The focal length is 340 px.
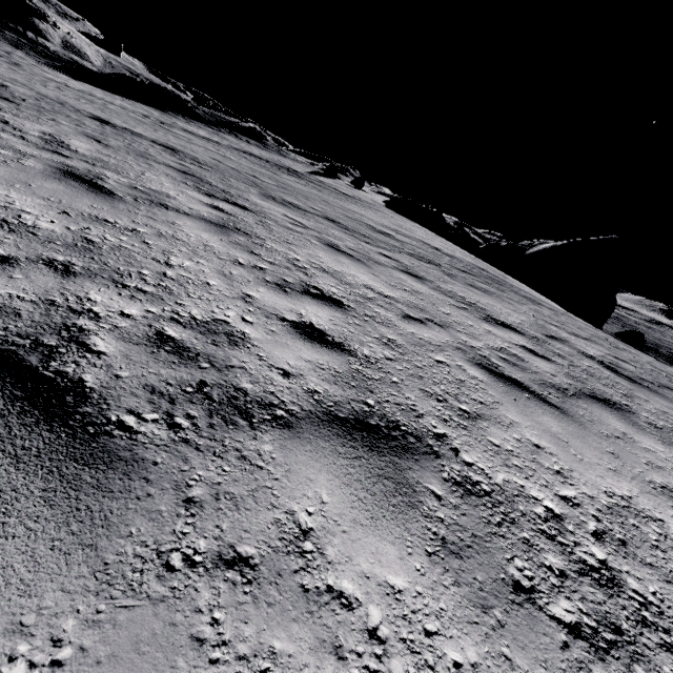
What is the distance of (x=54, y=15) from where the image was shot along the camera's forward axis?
51.7 meters

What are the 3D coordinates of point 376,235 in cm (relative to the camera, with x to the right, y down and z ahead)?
(135, -339, 1126)

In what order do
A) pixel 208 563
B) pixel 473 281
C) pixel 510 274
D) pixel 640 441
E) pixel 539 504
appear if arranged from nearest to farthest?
pixel 208 563 → pixel 539 504 → pixel 640 441 → pixel 473 281 → pixel 510 274

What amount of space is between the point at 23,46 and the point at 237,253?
49630mm

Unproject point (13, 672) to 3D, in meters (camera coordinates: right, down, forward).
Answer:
(-0.76, 0.79, 0.79)

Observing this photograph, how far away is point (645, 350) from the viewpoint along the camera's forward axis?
46250 mm

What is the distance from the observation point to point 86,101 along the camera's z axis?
14.1 metres

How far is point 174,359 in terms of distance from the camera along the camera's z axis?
1.98 m

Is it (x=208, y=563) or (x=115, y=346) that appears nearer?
(x=208, y=563)

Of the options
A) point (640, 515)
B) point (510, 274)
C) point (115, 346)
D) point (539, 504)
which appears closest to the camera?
point (115, 346)

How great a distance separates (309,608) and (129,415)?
109 cm

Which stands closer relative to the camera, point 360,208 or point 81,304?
point 81,304

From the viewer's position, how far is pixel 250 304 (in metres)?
3.02

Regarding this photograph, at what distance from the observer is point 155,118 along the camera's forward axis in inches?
830

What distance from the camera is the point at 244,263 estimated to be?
3918 mm

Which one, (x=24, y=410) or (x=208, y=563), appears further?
(x=24, y=410)

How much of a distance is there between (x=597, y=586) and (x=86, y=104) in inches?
739

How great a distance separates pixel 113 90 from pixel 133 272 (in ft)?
127

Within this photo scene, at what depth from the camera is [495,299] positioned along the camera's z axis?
28.3 feet

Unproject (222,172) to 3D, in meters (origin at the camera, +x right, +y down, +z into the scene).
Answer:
(-3.55, -5.09, 10.48)

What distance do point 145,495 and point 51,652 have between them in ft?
1.49

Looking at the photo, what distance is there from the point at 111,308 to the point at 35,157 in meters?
4.04

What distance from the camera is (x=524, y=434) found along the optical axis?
2818mm
